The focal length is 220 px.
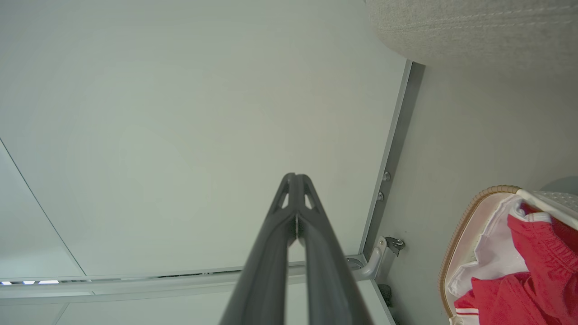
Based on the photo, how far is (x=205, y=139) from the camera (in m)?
0.69

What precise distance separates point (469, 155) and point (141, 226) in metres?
1.06

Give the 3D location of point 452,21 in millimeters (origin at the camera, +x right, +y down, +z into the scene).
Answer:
(147, -141, 192)

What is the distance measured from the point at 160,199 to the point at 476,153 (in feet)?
3.10

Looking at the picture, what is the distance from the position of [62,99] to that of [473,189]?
3.583 feet

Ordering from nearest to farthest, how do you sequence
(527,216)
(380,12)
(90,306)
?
(527,216) < (380,12) < (90,306)

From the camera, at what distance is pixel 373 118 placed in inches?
28.89

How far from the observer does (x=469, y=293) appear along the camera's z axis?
42.0 cm

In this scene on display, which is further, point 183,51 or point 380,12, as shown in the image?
point 183,51

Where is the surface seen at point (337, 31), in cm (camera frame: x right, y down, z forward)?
(12.9, -39.3, 59.2)

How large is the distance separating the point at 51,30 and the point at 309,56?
0.63m

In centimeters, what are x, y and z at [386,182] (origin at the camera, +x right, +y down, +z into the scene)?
(42.0, 1.8, 96.5)

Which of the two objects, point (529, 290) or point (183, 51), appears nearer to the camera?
point (529, 290)

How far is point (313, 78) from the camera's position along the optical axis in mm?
645

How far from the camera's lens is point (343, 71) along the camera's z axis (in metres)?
0.65

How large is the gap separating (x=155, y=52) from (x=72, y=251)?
2.716 feet

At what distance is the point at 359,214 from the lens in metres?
0.96

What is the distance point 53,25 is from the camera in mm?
478

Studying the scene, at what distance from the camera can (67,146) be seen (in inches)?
24.47

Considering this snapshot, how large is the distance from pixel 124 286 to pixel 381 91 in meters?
1.21

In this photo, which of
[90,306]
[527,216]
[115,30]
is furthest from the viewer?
[90,306]

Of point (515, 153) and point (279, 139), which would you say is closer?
point (515, 153)

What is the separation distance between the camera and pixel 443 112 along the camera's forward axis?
63.8cm
